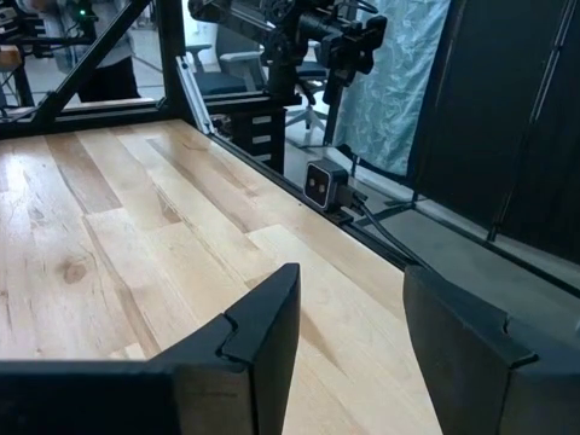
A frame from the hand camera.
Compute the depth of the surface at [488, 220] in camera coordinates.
224.6 centimeters
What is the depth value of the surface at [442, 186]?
246.5 centimeters
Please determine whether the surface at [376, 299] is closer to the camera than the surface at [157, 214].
Yes
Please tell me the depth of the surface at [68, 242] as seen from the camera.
40.1 centimeters
